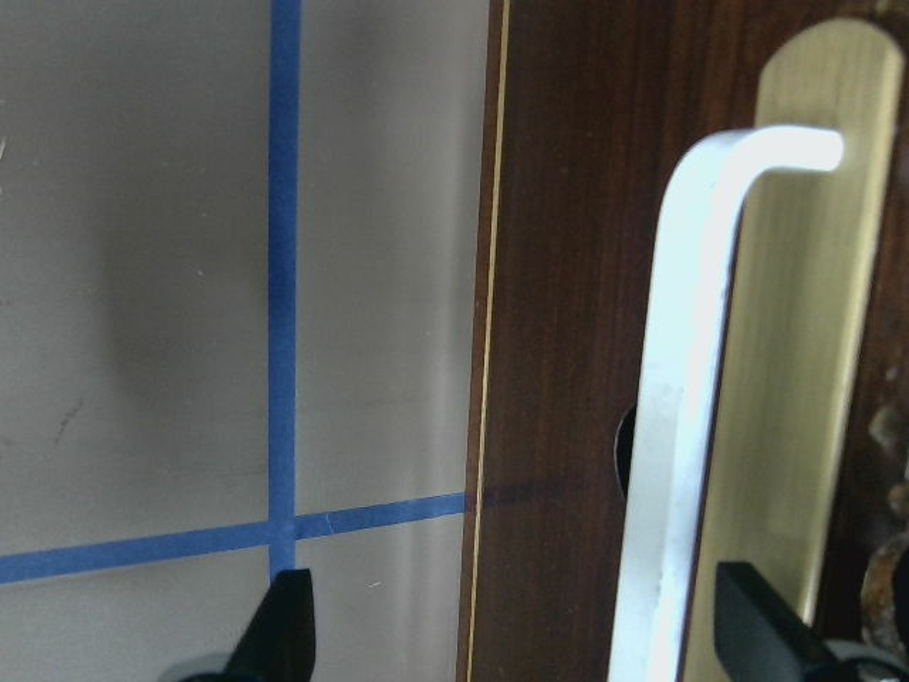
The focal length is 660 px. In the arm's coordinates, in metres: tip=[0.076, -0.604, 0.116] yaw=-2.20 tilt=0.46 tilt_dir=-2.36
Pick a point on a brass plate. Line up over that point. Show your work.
Brass plate: at (810, 357)
Spot straight below the gripper: (360, 439)
Gap right in the picture: about 0.043 m
Gap up in the picture: about 0.058 m
Picture right, in the arm's axes = (cos(yaw), sin(yaw)) = (cos(-2.20), sin(-2.20)) = (-0.589, -0.808)
Picture up, in the arm's axes = (-sin(yaw), cos(yaw)) = (0.808, -0.589)
Move = gap right * picture right + gap up * picture up = 0.043 * (-0.589, -0.808) + 0.058 * (0.808, -0.589) = (0.022, -0.069) m
Goal = tip + move = (0.076, -0.604) + (0.022, -0.069) = (0.098, -0.673) m
Distance to move = sqrt(0.022^2 + (-0.069)^2) = 0.072 m
Lined up before moving (within 0.02 m)? 0.072 >= 0.02, so no
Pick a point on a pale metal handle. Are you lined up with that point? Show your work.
Pale metal handle: at (682, 425)
Spot straight below the gripper: (360, 439)
Gap right in the picture: about 0.015 m
Gap up in the picture: about 0.048 m
Picture right, in the arm's axes = (cos(yaw), sin(yaw)) = (cos(-2.20), sin(-2.20)) = (-0.589, -0.808)
Picture up, in the arm's axes = (-sin(yaw), cos(yaw)) = (0.808, -0.589)
Move = gap right * picture right + gap up * picture up = 0.015 * (-0.589, -0.808) + 0.048 * (0.808, -0.589) = (0.030, -0.040) m
Goal = tip + move = (0.076, -0.604) + (0.030, -0.040) = (0.106, -0.644) m
Distance to move = sqrt(0.030^2 + (-0.040)^2) = 0.050 m
Lined up (within 0.02 m)? 0.050 >= 0.02, so no
